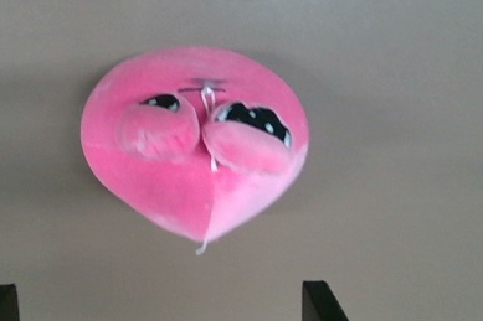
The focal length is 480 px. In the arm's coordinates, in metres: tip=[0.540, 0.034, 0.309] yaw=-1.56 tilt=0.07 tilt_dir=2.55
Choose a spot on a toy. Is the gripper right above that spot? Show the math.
Toy: at (194, 131)
Spot straight below the gripper: (183, 164)
Error right in the image ≈ 0.008 m
Error up in the image ≈ 0.027 m
Image right, in the arm's axes = (cos(yaw), sin(yaw)) = (cos(-1.56), sin(-1.56)) = (0.011, -1.000)
Image up, in the arm's axes = (-sin(yaw), cos(yaw)) = (1.000, 0.011)
Move = error right · image right + error up · image up = 0.008 · (0.011, -1.000) + 0.027 · (1.000, 0.011) = (0.027, -0.008) m
Goal = tip + move = (0.540, 0.034) + (0.027, -0.008) = (0.567, 0.026) m
Length of the move = √(0.027² + (-0.008)²) = 0.028 m
Lined up (within 0.02 m)? 0.028 ≥ 0.02, so no
